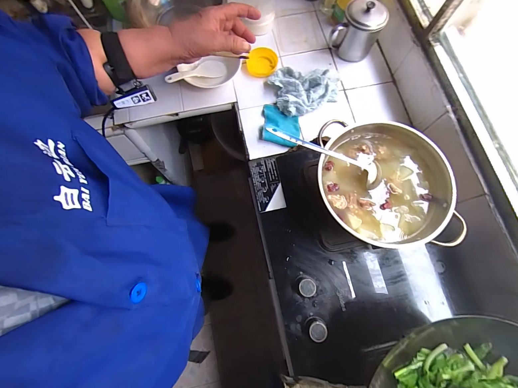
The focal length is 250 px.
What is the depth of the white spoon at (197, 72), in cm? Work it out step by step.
Opposite edges: (164, 78), (226, 71)
Physical span across the line of sight ≈ 16.4 cm
Span in pixels = √((226 - 164)² + (78 - 71)²) = 62 px
Depth = focal length × physical span / span in pixels = 250 × 16.4 / 62 = 66.1 cm
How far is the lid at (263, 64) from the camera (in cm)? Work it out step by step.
Opposite edges: (245, 62), (277, 62)
Physical span across the line of sight ≈ 9.1 cm
Span in pixels = 277 - 245 = 32 px
Depth = focal length × physical span / span in pixels = 250 × 9.1 / 32 = 71.1 cm
